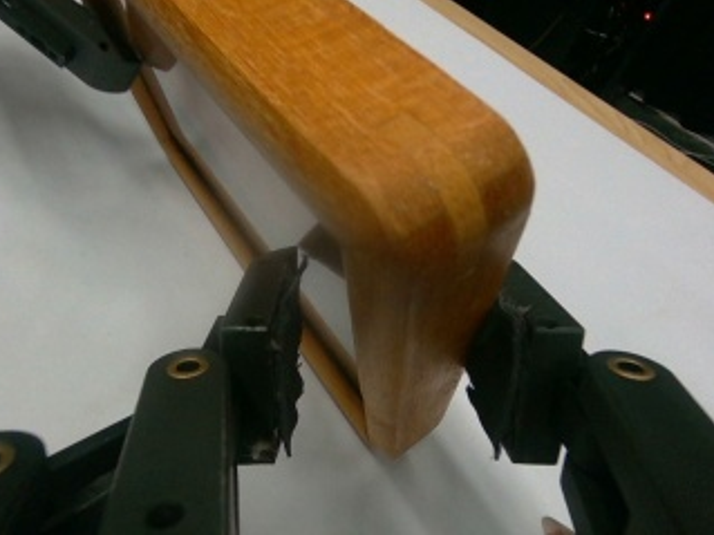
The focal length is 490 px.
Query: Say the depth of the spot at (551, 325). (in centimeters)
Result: 7.2 centimeters
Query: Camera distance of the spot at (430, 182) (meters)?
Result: 0.055 meters
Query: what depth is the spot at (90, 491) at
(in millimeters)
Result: 61 millimeters
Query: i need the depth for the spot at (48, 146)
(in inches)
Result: 8.3 inches
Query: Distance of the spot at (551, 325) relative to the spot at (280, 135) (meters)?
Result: 0.047 meters
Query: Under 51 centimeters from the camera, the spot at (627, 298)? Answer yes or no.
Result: Yes
